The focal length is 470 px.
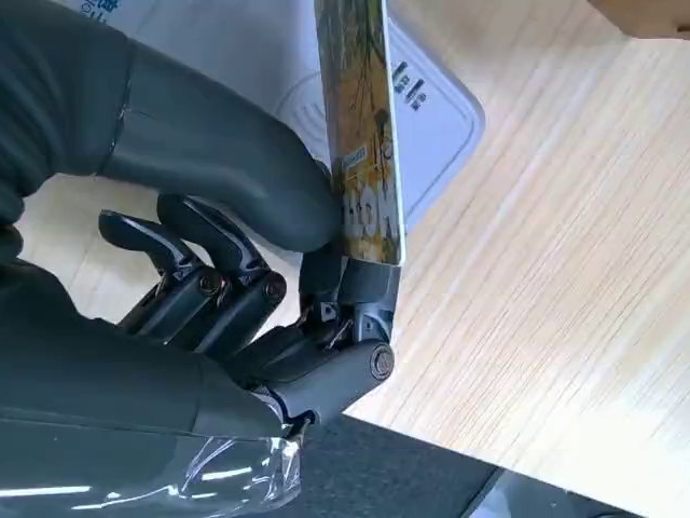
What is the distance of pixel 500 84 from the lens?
0.188 meters

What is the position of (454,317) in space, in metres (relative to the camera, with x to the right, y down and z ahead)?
(0.053, 0.028, 0.224)

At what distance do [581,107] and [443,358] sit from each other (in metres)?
0.131

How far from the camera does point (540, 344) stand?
9.58 inches

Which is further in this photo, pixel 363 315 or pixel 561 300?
pixel 561 300

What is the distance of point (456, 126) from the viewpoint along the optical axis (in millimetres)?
161

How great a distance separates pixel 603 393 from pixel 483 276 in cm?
12.3

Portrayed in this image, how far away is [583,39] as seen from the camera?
7.44 inches

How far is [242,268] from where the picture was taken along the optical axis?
0.137 m

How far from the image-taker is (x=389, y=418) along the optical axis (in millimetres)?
237

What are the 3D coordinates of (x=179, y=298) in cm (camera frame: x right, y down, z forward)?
(-4.6, 1.1, 13.1)

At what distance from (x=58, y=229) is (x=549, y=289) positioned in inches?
8.56

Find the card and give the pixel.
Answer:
(361,130)

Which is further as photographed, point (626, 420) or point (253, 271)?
point (626, 420)

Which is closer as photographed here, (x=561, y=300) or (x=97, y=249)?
(x=97, y=249)

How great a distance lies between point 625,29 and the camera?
0.615 ft

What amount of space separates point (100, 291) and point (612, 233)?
0.769 feet

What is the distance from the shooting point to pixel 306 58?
0.490 feet
